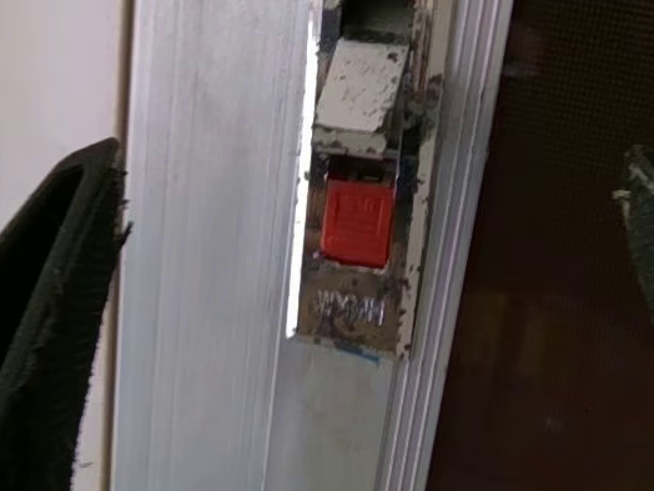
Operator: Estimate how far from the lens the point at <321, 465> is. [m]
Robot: Around 0.180 m.
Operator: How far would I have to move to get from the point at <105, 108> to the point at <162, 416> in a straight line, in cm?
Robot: 26.7 cm or so.
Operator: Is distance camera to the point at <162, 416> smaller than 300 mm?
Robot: yes
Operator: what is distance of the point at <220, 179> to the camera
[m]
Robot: 0.172 m, roughly.
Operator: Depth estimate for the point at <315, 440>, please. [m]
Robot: About 0.179 m.
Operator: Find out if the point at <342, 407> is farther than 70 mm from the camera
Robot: yes
